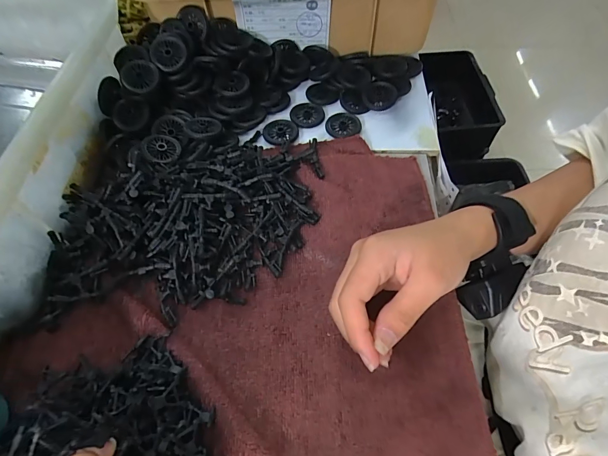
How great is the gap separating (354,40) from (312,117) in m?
0.12

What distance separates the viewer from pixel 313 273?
11.74 inches

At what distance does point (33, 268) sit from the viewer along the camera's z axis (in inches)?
10.95

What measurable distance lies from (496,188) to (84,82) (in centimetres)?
106.4

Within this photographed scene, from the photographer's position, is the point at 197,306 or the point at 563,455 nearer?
the point at 563,455

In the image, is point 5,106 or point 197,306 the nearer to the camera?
point 197,306

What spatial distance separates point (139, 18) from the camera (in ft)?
1.54

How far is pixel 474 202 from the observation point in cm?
28.7

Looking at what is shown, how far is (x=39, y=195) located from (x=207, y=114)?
0.18 meters

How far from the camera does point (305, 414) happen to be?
0.797ft

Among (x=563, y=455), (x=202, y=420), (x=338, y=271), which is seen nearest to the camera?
(x=563, y=455)

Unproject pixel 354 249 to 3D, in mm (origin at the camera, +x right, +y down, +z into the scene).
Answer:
(36, 15, 257)

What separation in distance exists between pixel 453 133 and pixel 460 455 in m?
0.90

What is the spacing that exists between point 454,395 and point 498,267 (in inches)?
4.38

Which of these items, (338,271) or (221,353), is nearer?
(221,353)

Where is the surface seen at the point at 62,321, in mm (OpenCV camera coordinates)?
(-190, 73, 280)

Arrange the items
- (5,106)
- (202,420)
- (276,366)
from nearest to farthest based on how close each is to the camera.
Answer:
(202,420)
(276,366)
(5,106)

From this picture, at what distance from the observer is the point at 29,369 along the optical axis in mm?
260

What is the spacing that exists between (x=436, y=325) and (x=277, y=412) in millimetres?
131

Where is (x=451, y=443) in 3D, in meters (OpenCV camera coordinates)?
(0.095, 0.139, 0.229)

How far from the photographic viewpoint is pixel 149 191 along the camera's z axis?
31.9 cm

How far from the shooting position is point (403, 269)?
0.777 feet

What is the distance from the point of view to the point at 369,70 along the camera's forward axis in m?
0.42
